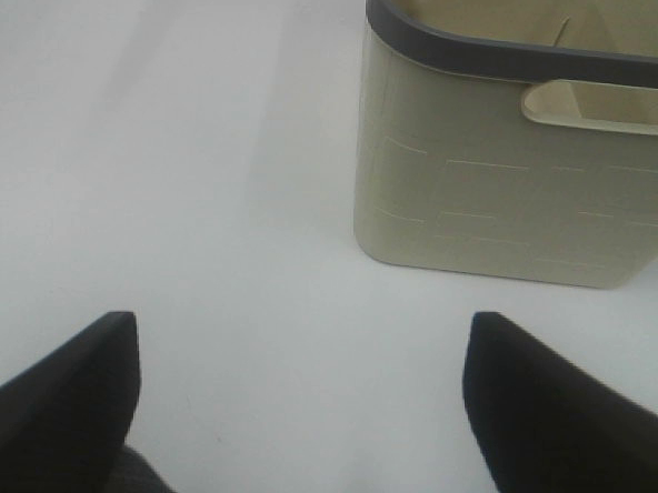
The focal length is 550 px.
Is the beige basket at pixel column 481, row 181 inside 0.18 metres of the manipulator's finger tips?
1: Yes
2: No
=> 2
